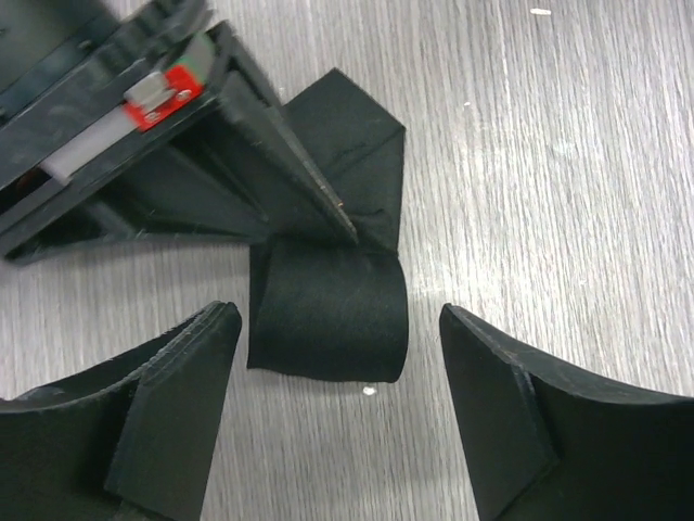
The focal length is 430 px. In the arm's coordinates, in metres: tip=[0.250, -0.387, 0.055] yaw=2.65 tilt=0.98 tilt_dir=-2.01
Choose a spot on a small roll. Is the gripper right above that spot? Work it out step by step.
Small roll: at (329, 306)
Spot straight below the gripper: (340, 314)
Offset right in the image ~ -0.004 m
Offset up in the image ~ 0.003 m
Image right, in the arm's axes = (cos(yaw), sin(yaw)) = (cos(2.65), sin(2.65)) = (-0.882, 0.472)
Image up, in the arm's axes = (-sin(yaw), cos(yaw)) = (-0.472, -0.882)
Move = offset right * image right + offset up * image up = -0.004 * (-0.882, 0.472) + 0.003 * (-0.472, -0.882) = (0.002, -0.005) m
Target = tip + move = (0.250, -0.387) + (0.002, -0.005) = (0.252, -0.392) m
Length of the move = sqrt(0.002**2 + (-0.005)**2) = 0.005 m
Lined up (within 0.02 m)? 0.005 < 0.02, so yes
